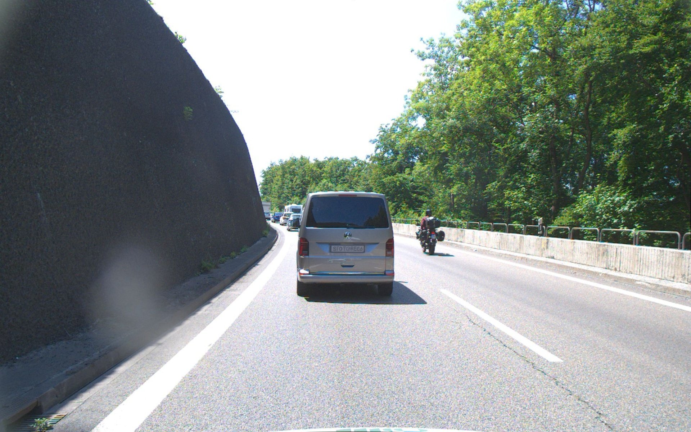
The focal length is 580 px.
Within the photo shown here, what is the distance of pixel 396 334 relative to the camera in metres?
7.52

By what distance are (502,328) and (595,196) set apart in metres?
19.2

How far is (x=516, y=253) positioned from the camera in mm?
23014

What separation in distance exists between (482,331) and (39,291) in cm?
544

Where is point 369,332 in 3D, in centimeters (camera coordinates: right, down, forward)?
(24, 152, 770)

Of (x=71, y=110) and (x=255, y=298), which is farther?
(x=255, y=298)

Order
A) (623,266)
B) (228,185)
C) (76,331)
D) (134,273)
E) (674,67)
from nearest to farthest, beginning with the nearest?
1. (76,331)
2. (134,273)
3. (623,266)
4. (674,67)
5. (228,185)

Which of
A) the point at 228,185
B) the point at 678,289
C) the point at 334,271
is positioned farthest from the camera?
the point at 228,185

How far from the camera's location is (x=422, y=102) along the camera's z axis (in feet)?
174

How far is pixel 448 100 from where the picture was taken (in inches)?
1652

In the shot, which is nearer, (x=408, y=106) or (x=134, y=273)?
(x=134, y=273)

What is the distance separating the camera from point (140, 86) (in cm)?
1229

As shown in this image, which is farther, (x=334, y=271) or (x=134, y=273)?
(x=334, y=271)

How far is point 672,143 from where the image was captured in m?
18.7

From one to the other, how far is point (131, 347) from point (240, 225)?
16.1 meters

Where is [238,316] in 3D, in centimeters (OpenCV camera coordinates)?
(-172, 151, 883)

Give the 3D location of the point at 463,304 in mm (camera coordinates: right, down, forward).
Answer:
(2003, 1572, 10378)

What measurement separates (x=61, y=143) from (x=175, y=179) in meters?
5.55

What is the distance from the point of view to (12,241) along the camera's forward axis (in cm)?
585

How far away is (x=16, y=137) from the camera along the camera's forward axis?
6.45 metres

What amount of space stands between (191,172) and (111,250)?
6.98 m

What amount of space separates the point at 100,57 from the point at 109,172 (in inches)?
89.8

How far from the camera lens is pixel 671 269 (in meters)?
13.8
